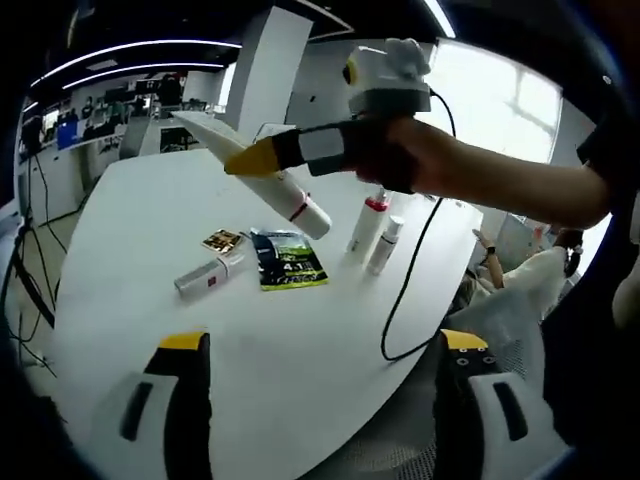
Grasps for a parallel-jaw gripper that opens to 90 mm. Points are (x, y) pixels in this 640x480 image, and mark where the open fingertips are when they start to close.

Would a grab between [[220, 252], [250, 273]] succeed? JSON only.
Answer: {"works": false, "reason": "off_balance"}

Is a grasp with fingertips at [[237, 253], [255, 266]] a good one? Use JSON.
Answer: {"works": false, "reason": "off_balance"}

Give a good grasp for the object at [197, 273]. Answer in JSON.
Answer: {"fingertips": [[204, 263], [238, 283]]}

